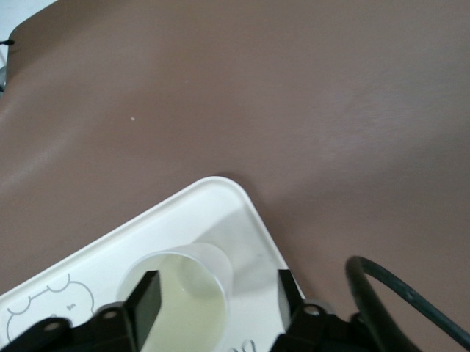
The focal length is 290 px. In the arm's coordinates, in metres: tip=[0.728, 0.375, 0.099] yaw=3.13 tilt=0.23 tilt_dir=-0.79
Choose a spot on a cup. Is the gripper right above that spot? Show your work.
Cup: pixel (196, 271)
Spot straight below the gripper: (242, 247)
Offset right in the image ≈ -0.041 m
Offset up in the image ≈ -0.020 m
Image right, in the arm's axes = (cos(yaw), sin(yaw)) = (cos(3.13), sin(3.13)) = (-1.000, 0.012)
Image up, in the arm's axes = (-sin(yaw), cos(yaw)) = (-0.012, -1.000)
Move = offset right * image right + offset up * image up = -0.041 * (-1.000, 0.012) + (-0.020) * (-0.012, -1.000) = (0.041, 0.020) m
New position = tip + move = (0.728, 0.375) + (0.041, 0.020) = (0.769, 0.395) m
Distance to move = sqrt(0.041^2 + 0.020^2) = 0.046 m
Lined up (within 0.02 m)? 0.046 >= 0.02, so no
